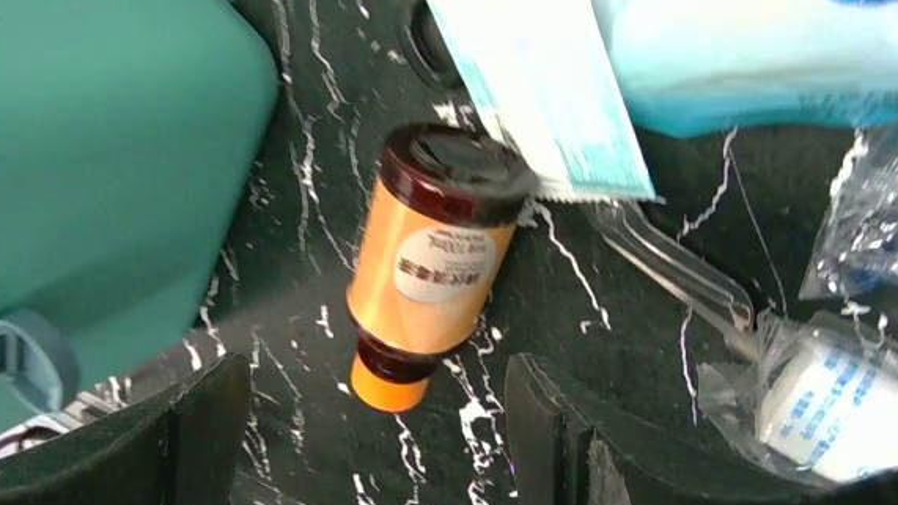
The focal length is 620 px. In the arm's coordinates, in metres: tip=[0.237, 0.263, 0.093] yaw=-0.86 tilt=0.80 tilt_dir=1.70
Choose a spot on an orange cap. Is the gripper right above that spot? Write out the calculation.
Orange cap: at (386, 395)
Where the gripper would land: (497, 287)
Error right in the picture ≈ -0.035 m
Error up in the picture ≈ -0.050 m
Picture right, in the arm's axes = (cos(yaw), sin(yaw)) = (cos(-0.86), sin(-0.86)) = (0.652, -0.758)
Picture up, in the arm's axes = (-sin(yaw), cos(yaw)) = (0.758, 0.652)
Move = error right × picture right + error up × picture up = -0.035 × (0.652, -0.758) + (-0.050) × (0.758, 0.652) = (-0.061, -0.006) m
Target = tip + move = (0.237, 0.263) + (-0.061, -0.006) = (0.176, 0.257) m
Distance to move = √((-0.061)² + (-0.006)²) = 0.061 m
Lined up (within 0.02 m)? 0.061 ≥ 0.02, so no
